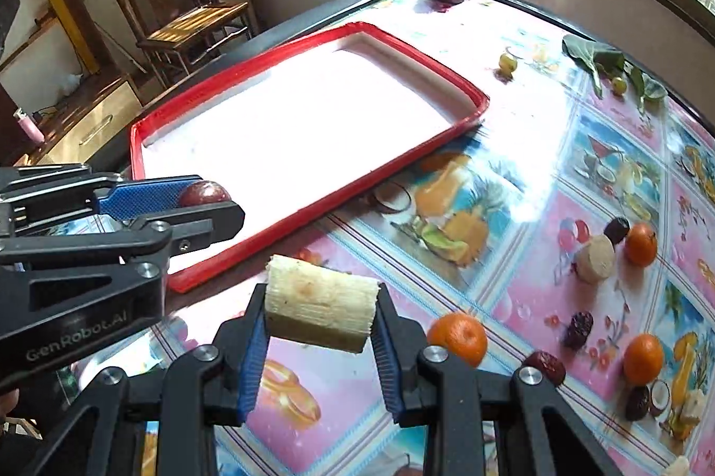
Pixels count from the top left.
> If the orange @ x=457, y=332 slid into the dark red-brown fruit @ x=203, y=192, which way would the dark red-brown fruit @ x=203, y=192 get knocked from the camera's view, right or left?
Left
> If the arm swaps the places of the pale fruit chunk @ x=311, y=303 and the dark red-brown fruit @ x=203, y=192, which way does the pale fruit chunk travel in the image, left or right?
Left
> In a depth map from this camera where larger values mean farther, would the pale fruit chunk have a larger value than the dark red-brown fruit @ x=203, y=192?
No
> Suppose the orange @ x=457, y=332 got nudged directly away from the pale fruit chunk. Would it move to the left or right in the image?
Right
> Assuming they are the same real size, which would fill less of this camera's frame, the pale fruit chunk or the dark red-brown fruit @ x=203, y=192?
The dark red-brown fruit
